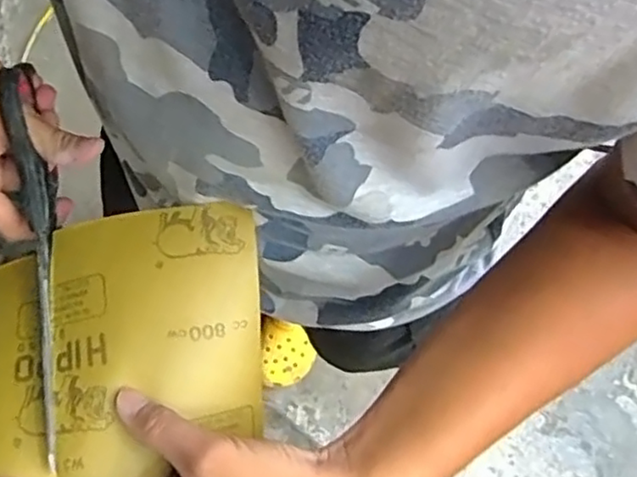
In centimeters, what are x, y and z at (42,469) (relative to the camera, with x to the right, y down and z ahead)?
(-13.3, 11.1, 30.3)

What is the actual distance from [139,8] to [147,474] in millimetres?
217

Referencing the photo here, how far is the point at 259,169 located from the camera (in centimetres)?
31.1

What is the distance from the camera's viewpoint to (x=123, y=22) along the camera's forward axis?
27.2 centimetres

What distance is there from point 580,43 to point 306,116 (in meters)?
0.103

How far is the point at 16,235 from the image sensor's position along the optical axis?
0.361 metres

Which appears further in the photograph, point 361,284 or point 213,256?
point 361,284

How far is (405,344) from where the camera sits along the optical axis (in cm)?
65.0

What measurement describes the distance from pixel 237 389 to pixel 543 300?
16.1 centimetres

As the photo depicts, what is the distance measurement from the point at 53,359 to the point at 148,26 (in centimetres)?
17.6

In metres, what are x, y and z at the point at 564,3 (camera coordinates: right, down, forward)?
(0.060, -0.058, 0.166)

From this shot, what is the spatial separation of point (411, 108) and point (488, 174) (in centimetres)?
12.5

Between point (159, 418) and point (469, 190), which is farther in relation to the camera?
point (469, 190)

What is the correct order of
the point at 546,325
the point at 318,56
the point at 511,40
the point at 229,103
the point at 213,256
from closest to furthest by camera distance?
1. the point at 511,40
2. the point at 318,56
3. the point at 229,103
4. the point at 546,325
5. the point at 213,256

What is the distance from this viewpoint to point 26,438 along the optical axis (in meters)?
0.306

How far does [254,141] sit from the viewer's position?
0.290 meters

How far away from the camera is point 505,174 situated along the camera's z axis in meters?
0.342

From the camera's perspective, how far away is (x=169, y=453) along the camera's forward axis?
11.47 inches

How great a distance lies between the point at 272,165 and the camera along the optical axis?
306 mm

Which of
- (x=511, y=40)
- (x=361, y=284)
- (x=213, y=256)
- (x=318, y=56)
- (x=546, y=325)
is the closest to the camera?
(x=511, y=40)

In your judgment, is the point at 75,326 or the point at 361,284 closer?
the point at 75,326

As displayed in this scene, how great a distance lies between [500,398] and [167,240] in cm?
18.3

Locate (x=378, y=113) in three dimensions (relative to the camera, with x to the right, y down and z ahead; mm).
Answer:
(22, -46, 243)
